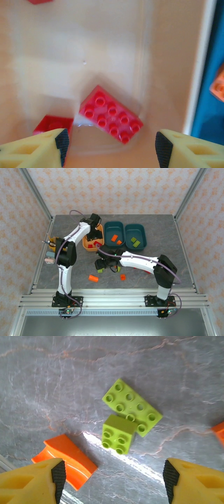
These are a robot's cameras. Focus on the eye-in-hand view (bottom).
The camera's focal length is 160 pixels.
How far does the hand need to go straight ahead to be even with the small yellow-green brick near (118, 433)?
approximately 61 mm
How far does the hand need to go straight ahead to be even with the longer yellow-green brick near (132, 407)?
approximately 85 mm
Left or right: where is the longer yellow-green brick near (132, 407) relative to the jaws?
right
